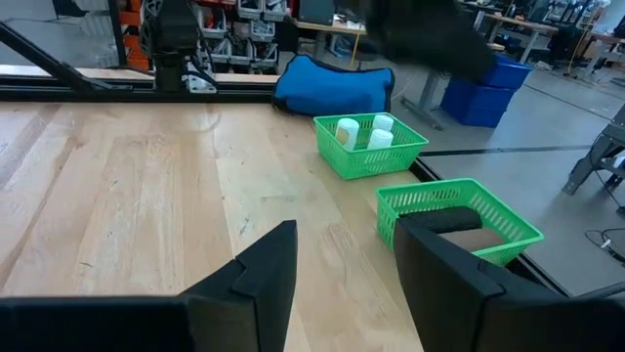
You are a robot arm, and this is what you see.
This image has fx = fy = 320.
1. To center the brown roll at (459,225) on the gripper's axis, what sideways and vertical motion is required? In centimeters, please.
It's 16 centimeters right and 13 centimeters down.
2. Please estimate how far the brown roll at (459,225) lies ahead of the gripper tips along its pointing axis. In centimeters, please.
23 centimeters forward.
